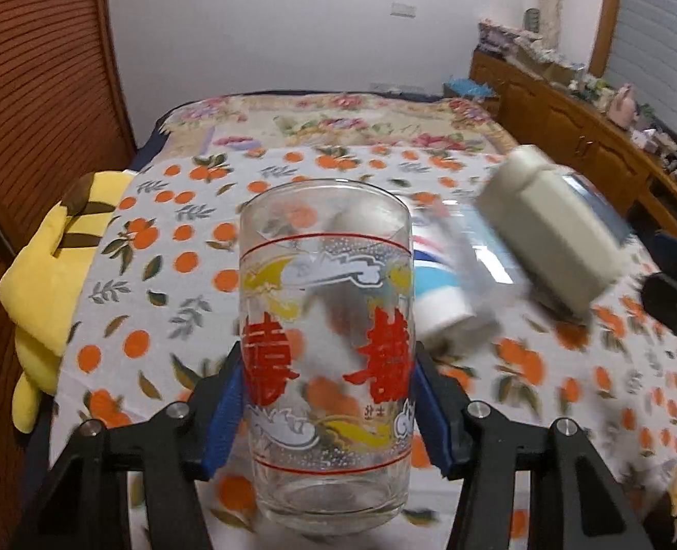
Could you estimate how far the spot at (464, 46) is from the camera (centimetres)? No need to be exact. 169 cm
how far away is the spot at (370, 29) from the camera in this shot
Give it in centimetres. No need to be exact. 155 cm
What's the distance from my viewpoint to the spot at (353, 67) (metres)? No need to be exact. 1.75 m
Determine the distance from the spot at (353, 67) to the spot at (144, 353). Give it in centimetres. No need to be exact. 213 cm
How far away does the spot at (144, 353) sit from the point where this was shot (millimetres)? 169 mm
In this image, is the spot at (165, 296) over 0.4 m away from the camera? No
